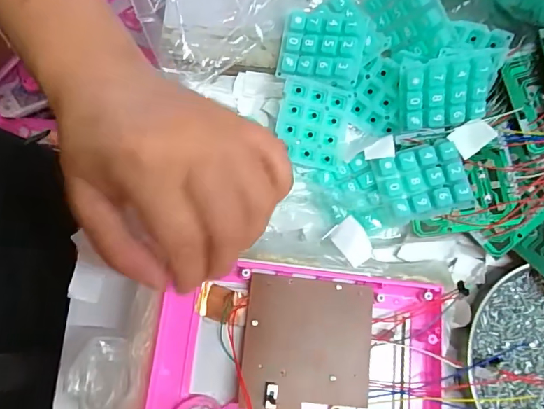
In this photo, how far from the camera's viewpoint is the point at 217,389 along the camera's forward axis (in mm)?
250

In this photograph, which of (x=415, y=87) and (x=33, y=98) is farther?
(x=33, y=98)

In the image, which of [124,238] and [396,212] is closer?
[124,238]

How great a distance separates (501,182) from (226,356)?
0.213 metres

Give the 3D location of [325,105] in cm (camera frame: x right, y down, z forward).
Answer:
(3.8, -7.0, 30.8)

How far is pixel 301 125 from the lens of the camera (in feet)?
0.995

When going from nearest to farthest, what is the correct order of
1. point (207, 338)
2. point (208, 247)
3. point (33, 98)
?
point (208, 247) < point (207, 338) < point (33, 98)

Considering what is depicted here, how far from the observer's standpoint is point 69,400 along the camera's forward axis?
0.874ft

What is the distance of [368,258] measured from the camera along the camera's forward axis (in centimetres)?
26.8

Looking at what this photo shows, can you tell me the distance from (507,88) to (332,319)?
204 millimetres

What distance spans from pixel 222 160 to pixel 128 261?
66 mm

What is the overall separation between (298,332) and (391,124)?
16.2 cm

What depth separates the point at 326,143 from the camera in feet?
1.008

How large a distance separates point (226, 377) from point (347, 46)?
0.225 metres

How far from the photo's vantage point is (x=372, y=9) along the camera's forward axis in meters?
0.301

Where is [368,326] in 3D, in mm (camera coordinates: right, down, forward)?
(57, 72, 258)

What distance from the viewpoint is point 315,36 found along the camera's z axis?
30.3 centimetres

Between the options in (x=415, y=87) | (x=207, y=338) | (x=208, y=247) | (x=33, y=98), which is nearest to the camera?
(x=208, y=247)

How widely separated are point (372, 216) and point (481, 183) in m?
0.077

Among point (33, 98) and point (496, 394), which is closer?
point (496, 394)

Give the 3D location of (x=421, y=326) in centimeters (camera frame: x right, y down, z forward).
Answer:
(8.9, 7.3, 26.1)

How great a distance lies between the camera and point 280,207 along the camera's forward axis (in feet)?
0.994

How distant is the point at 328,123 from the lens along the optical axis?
309mm
